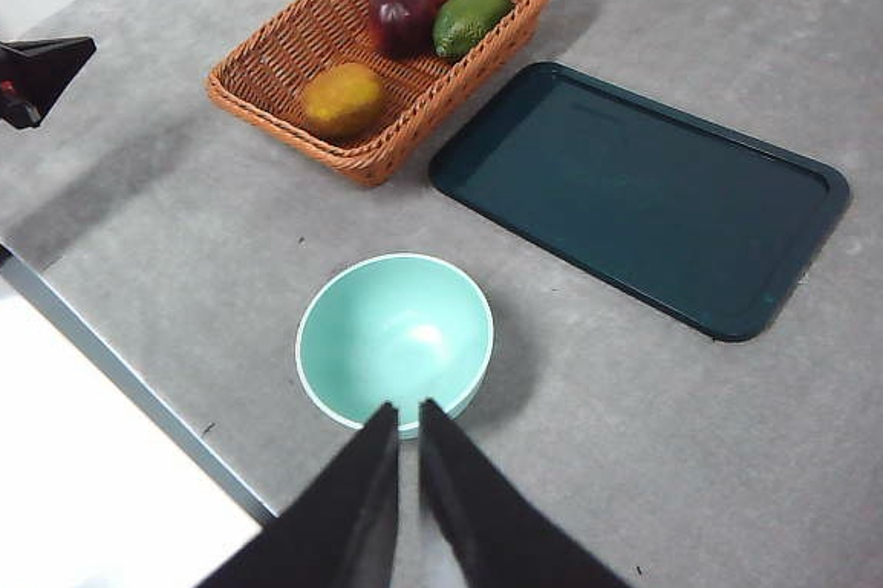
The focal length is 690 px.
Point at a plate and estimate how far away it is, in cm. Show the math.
Pixel: (638, 190)
Edges: (486, 104), (805, 270)
Size in pixels = √((805 − 486)² + (270 − 104)²) = 360 px
Actual size ≈ 26.9 cm
Distance = focal length × actual size ÷ size in pixels = 690 × 26.9 ÷ 360 = 51.6 cm
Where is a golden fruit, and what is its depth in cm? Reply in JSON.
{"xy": [343, 98], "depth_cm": 54.1}
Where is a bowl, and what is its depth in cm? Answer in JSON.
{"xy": [394, 337], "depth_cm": 46.4}
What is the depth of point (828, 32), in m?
0.567
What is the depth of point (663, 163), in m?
0.515
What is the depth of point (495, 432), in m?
0.423
